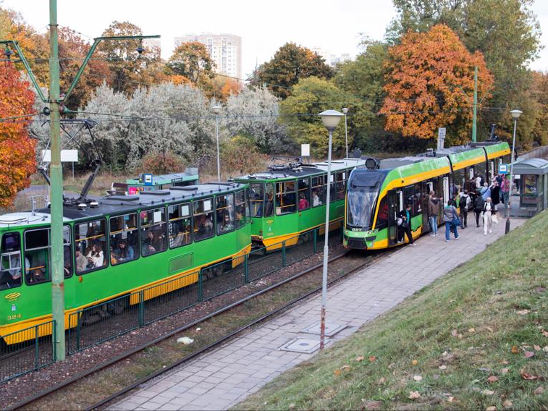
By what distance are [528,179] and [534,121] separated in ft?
103

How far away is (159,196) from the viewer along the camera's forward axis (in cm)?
1750

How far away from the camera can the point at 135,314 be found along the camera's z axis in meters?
15.4

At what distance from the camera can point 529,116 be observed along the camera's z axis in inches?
2236

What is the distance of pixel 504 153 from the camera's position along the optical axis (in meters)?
38.7

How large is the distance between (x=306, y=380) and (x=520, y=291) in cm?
404

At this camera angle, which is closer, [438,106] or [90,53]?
[90,53]

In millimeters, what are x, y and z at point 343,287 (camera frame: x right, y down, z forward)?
(2084, 2468, 19042)

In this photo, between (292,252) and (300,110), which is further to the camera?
(300,110)

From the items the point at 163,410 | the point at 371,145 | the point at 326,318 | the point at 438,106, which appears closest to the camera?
the point at 163,410

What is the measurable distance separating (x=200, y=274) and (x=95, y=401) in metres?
6.48

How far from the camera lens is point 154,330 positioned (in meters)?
15.1

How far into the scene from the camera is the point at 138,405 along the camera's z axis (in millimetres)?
10922

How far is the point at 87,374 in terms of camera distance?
39.5 ft

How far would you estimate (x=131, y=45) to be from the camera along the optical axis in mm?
60958

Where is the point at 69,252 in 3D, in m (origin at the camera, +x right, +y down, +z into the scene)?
(-4.51, 1.03, 13.81)

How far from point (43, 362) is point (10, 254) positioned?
2.27 meters

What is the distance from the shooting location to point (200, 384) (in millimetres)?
11844

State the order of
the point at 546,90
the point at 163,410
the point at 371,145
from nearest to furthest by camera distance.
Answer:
the point at 163,410 → the point at 371,145 → the point at 546,90

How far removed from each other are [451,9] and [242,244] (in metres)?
41.8

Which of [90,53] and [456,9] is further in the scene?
[456,9]

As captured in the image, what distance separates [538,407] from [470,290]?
4.91m

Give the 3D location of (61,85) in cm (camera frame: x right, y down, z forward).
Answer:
(-1810, -1028, 5351)
